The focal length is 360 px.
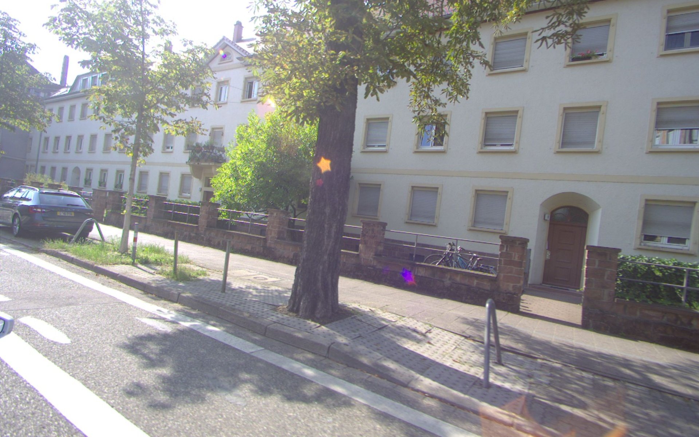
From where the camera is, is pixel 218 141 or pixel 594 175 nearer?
pixel 594 175

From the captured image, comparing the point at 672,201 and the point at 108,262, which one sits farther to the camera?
the point at 672,201

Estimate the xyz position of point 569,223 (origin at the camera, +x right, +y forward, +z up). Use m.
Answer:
(7.99, 13.12, 0.17)

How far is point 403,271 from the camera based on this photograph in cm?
926

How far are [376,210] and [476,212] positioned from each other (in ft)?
14.8

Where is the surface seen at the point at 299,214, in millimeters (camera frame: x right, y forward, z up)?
(-2477, 17389, 651)

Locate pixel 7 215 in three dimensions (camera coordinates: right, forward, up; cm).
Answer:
(-1074, 1123, 40)

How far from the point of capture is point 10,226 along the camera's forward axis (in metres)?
11.3

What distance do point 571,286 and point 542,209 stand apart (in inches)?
111

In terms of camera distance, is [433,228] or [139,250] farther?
[433,228]

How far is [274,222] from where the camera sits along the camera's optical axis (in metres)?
11.7

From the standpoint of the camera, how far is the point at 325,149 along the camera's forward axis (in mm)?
5115

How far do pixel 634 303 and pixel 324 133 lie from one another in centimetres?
643

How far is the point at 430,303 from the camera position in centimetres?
771

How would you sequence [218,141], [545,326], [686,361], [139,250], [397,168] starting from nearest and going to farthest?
[686,361], [545,326], [139,250], [397,168], [218,141]

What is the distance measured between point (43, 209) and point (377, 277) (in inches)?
385

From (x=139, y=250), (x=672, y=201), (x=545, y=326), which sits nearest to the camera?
(x=545, y=326)

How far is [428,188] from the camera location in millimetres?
15430

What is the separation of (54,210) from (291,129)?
918 centimetres

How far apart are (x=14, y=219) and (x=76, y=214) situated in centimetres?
190

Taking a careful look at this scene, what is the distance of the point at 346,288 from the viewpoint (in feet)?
27.5

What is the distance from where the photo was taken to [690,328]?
6294mm

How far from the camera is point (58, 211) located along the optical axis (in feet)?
34.7
